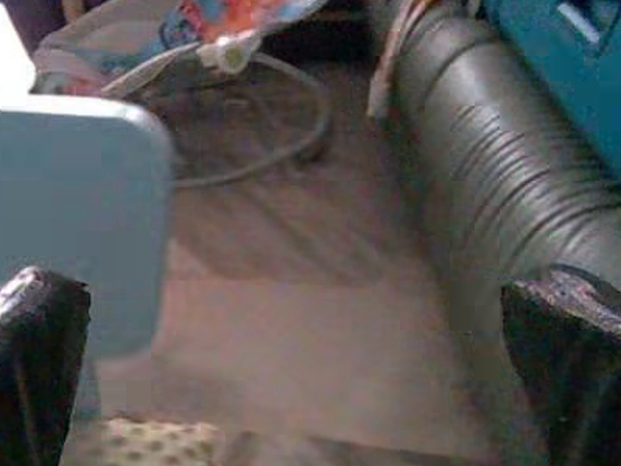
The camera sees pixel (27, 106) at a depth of 36 centimeters.
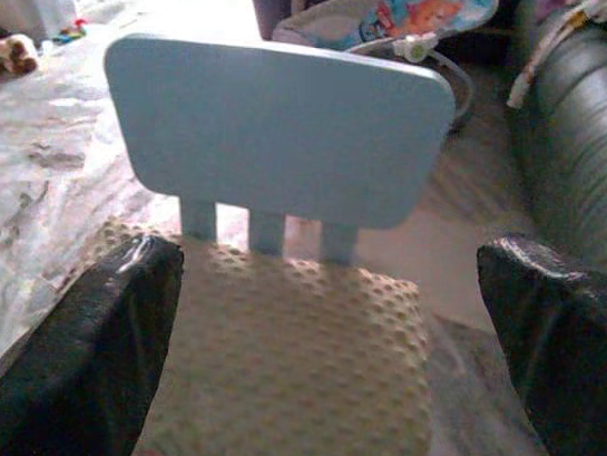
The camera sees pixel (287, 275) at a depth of 53 centimeters.
